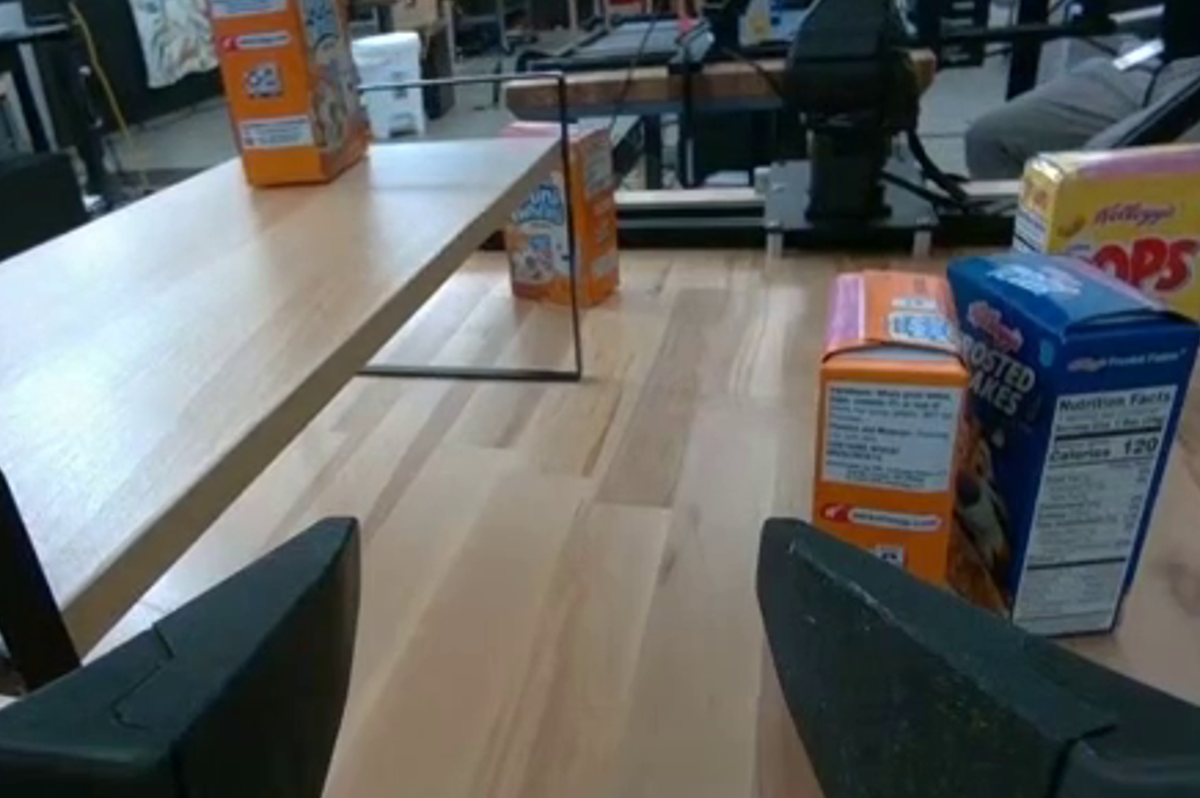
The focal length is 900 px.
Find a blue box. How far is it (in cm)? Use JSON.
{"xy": [1080, 353], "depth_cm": 26.4}
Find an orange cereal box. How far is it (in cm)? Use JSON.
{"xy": [535, 246], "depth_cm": 64.7}
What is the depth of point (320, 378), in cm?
24.5
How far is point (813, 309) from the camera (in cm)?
60.3
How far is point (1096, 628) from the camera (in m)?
0.311
